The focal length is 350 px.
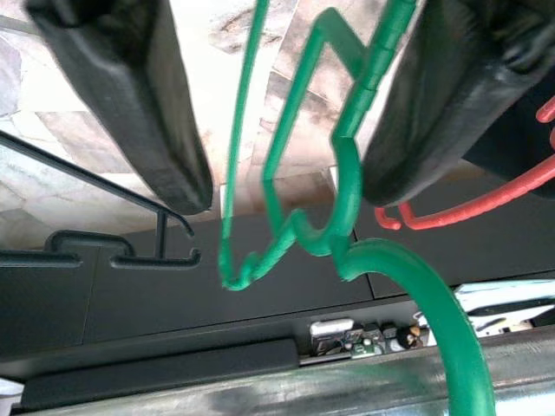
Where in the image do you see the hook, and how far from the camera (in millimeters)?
(433, 313), 71 millimeters

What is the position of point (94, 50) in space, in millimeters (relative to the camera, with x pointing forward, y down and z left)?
(63, -30, 34)

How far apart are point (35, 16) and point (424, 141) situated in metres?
0.077

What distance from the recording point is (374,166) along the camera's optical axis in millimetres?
89

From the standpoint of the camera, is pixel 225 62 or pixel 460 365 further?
pixel 225 62

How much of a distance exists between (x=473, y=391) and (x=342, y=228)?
0.045 metres

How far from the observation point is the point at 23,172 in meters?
1.065

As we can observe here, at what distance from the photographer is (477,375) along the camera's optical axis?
6.5 centimetres

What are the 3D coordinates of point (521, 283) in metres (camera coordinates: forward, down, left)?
(0.852, 0.179, -0.612)

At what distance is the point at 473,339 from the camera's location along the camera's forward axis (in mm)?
67

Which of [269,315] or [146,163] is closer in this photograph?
[146,163]

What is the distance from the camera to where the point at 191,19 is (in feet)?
2.489

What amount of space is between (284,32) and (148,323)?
79.1 centimetres

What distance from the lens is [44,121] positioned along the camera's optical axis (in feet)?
3.028

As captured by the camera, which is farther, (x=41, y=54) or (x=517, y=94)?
(x=41, y=54)

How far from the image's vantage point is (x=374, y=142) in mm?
89

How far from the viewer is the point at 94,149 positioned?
3.307 ft
